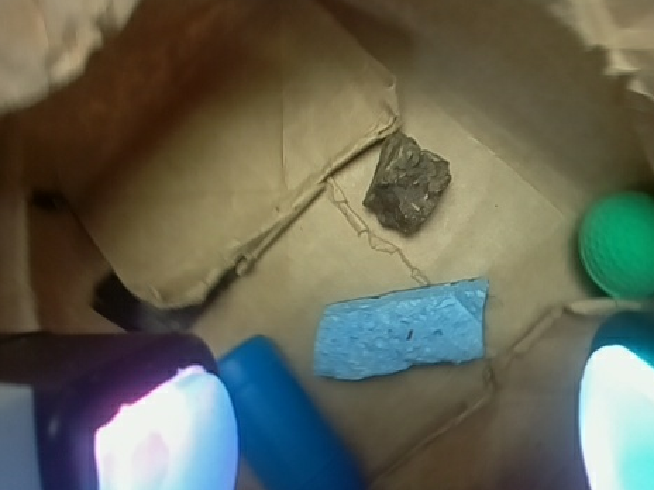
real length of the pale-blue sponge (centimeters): 6.4
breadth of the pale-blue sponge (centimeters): 3.0
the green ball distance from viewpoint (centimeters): 16.2
